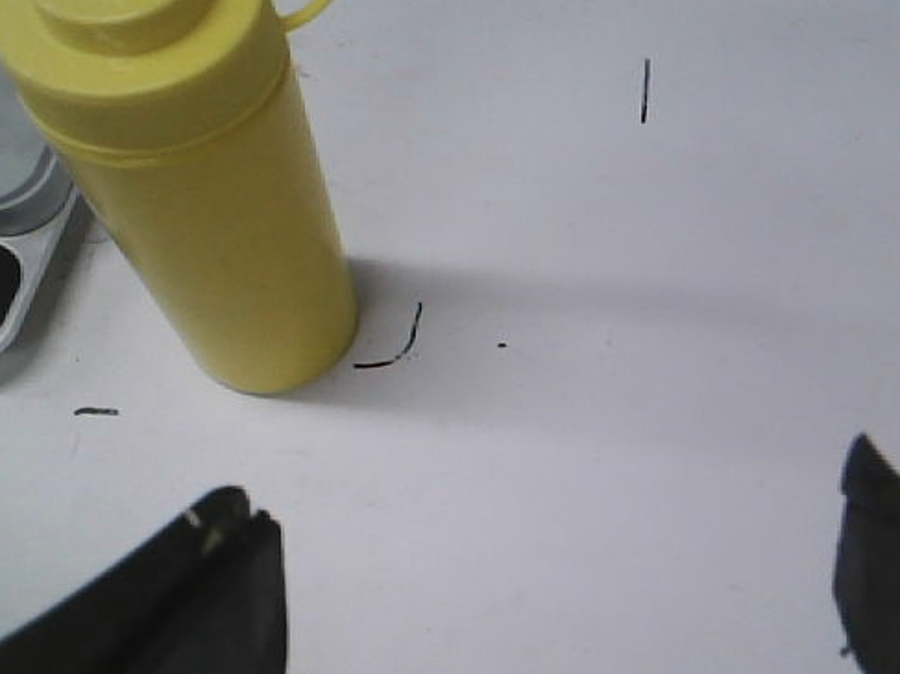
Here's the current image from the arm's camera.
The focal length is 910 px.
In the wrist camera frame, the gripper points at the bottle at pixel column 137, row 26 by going up.
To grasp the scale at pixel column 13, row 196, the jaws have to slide left.
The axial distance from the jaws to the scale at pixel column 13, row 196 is 8.8in.
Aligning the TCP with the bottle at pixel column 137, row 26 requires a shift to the left.
